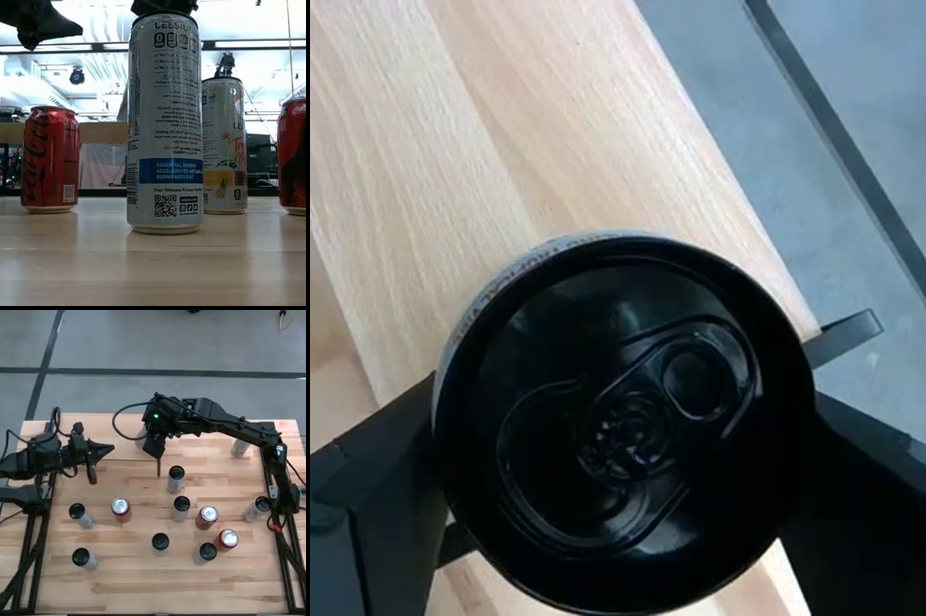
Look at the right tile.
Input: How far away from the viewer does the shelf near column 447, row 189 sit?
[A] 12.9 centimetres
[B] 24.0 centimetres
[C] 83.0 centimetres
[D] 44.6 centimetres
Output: [B]
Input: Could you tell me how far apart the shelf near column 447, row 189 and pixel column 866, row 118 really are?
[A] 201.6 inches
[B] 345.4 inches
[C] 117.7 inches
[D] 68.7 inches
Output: [D]
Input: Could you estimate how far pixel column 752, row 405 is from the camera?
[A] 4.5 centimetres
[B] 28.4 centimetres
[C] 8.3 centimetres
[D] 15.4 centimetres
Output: [C]
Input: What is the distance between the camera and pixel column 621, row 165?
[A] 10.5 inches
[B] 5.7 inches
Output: [A]
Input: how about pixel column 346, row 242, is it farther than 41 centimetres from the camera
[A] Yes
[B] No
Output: [B]
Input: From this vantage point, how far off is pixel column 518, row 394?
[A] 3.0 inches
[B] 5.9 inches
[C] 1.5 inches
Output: [A]
